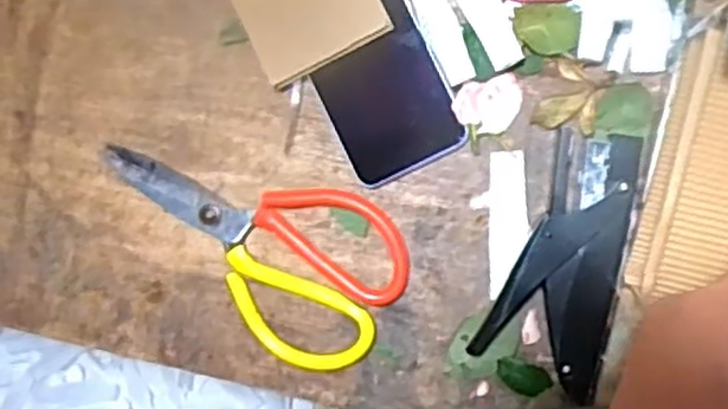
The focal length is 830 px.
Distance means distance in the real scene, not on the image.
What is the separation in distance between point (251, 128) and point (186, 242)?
3.31 inches

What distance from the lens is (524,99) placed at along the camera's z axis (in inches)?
19.18

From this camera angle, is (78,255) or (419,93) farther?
(78,255)

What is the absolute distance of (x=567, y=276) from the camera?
0.468 m

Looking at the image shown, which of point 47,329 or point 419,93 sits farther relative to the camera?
point 47,329

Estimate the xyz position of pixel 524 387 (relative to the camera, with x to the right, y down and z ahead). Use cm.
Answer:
(9.8, 11.0, 49.7)

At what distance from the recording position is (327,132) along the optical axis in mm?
512

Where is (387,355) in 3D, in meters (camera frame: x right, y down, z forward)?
(0.015, 0.093, 0.514)

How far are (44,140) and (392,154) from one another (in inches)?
8.75

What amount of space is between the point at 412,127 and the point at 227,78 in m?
0.124

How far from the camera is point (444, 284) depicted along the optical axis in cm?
50.5

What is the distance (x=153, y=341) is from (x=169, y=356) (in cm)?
1.4

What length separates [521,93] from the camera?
486mm

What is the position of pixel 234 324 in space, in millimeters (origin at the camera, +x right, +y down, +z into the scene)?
(-80, 75, 527)

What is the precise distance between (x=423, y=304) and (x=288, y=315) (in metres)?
0.085

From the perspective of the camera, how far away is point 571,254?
1.524ft

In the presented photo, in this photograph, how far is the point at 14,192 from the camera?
21.46 inches

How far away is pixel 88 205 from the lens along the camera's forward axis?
1.774 feet

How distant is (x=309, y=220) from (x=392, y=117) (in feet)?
0.273

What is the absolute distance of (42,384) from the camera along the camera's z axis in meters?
1.013
